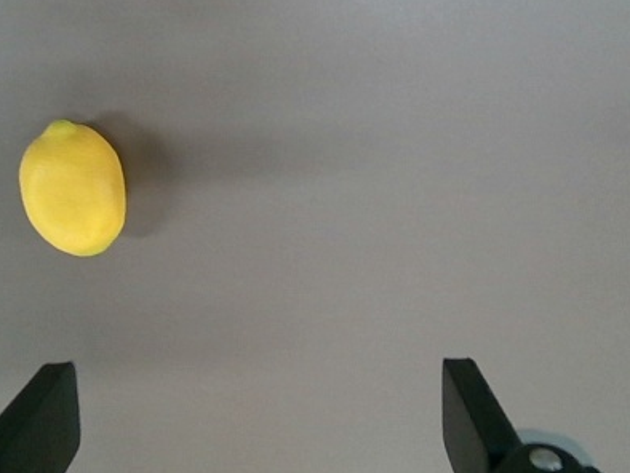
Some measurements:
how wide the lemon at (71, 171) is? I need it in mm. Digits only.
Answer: 77
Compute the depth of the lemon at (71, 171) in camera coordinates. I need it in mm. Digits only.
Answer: 375
